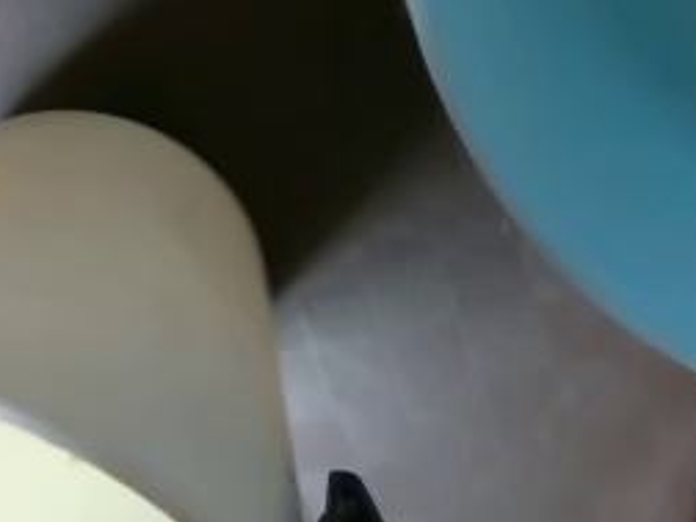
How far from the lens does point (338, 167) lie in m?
0.140

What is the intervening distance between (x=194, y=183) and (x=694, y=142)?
0.228ft

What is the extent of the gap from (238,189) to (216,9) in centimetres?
2.9

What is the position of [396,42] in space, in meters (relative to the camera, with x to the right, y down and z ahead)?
(0.007, -0.032, 0.131)

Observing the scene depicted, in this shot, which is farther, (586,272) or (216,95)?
(216,95)

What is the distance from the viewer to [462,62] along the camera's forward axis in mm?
87

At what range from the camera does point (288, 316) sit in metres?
0.153

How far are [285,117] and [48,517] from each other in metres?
0.069

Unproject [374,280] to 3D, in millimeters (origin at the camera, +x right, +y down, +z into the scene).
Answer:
(4, 3, 148)

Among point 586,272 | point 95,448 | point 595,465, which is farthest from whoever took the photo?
point 595,465

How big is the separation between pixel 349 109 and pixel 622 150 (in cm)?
4.2

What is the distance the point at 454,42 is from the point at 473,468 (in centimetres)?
9.6

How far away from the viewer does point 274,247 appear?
14.7 centimetres

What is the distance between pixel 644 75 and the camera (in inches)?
4.77

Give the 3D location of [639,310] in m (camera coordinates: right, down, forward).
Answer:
(0.029, 0.005, 0.094)

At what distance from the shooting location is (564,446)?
0.158 m

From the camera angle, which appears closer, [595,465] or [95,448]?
[95,448]

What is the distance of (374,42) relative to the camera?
0.131 m

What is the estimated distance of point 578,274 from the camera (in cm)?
9.0

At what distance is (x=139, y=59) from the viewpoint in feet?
0.445

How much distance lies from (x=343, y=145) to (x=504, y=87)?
0.047m

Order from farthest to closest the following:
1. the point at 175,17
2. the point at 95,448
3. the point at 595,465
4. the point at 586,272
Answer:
the point at 595,465 → the point at 175,17 → the point at 586,272 → the point at 95,448
